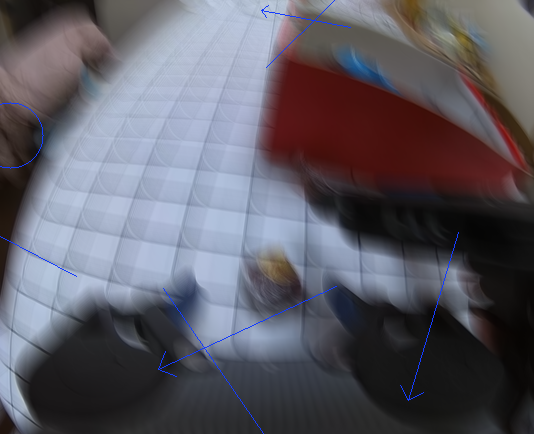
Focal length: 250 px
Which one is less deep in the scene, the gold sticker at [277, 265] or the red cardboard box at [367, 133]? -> gold sticker
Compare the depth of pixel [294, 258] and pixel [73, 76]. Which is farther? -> pixel [73, 76]
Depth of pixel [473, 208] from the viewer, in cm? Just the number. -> 6.1
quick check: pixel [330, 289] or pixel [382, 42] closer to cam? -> pixel [330, 289]
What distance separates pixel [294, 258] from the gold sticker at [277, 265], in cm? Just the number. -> 4.0
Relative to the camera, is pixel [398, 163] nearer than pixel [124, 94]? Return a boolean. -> True
